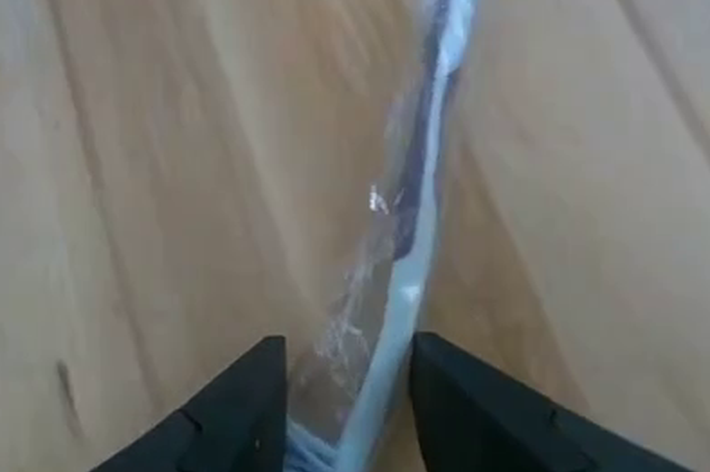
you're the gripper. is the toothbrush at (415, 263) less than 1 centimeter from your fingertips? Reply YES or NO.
NO
